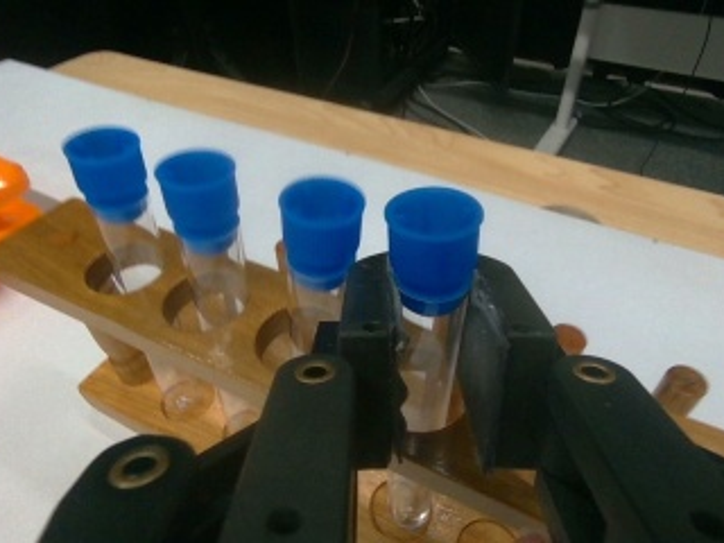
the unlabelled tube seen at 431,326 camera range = 7.6 centimeters
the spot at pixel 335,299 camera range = 8.7 centimeters
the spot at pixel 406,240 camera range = 6.6 centimeters
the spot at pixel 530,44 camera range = 191.8 centimeters
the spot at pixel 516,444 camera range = 7.6 centimeters
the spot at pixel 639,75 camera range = 177.0 centimeters
